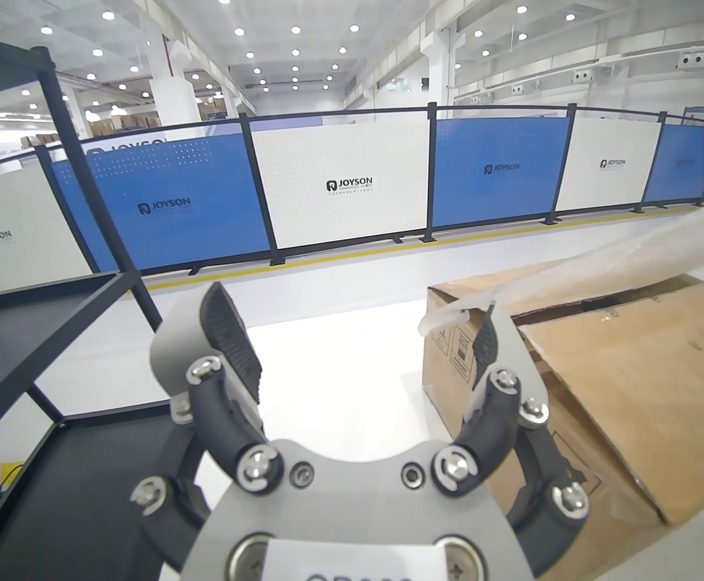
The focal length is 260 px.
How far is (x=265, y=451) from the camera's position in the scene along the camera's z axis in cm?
6.1

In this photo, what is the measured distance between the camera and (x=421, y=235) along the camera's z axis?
2.59 m

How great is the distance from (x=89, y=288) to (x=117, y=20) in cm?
533.3

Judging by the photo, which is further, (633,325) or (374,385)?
(374,385)

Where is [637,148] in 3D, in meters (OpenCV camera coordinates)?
(2.915, -1.495, 2.464)

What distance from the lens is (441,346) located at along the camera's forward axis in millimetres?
285

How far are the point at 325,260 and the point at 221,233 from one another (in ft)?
3.06

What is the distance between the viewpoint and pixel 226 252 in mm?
2332

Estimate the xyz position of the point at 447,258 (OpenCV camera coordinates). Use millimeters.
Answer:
(750, -269, 2234)

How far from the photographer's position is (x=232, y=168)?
2042 millimetres

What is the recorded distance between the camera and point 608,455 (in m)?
0.12

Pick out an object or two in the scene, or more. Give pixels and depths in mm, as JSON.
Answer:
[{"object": "box", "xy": [594, 374], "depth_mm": 146}]

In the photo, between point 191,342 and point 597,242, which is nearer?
point 191,342

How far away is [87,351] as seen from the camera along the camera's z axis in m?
1.33

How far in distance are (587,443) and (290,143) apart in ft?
7.68

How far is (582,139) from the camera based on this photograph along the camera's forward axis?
2.36m

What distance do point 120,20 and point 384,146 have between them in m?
4.34

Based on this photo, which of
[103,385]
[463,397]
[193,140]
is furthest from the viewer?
[193,140]
